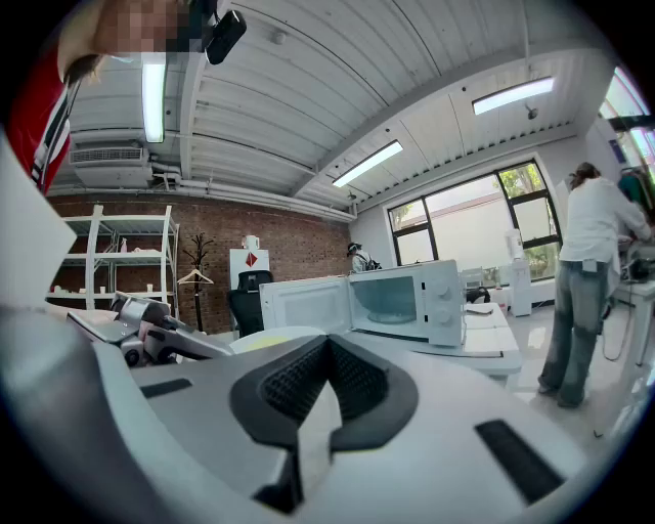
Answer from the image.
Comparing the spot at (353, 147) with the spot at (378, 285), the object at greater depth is the spot at (353, 147).
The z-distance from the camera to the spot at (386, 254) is 3.3 meters.
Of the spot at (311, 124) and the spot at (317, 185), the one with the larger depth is the spot at (317, 185).
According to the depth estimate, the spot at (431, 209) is 2.7 meters from the camera.
